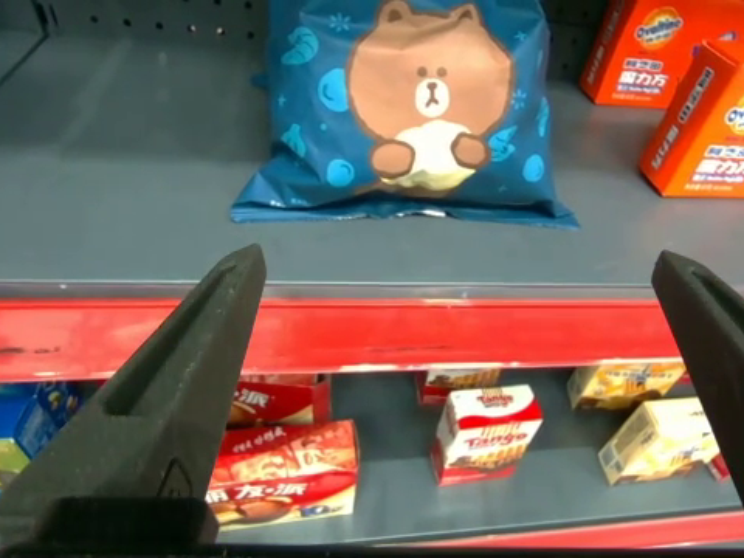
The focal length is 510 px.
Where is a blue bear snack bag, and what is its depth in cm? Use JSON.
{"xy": [406, 78], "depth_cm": 27.7}
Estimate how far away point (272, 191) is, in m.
0.297
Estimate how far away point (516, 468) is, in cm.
66.8
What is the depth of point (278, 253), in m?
0.283
